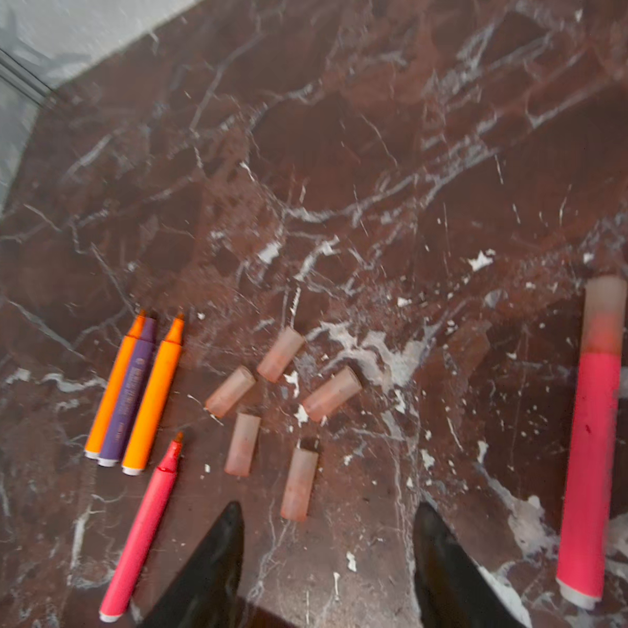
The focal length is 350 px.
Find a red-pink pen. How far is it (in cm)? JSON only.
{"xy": [164, 476], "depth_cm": 25.3}
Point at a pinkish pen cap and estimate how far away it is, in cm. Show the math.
Location: (289, 341)
Edges: (265, 377), (296, 331)
Size in the image = √((296 − 265)² + (377 − 331)²) = 55 px
Actual size ≈ 3.6 cm
Depth = focal length × actual size ÷ size in the image = 350 × 3.6 ÷ 55 = 22.9 cm
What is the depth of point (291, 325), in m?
0.26
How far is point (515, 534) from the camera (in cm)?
16.6
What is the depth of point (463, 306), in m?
0.21
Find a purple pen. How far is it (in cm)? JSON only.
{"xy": [122, 419], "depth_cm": 29.2}
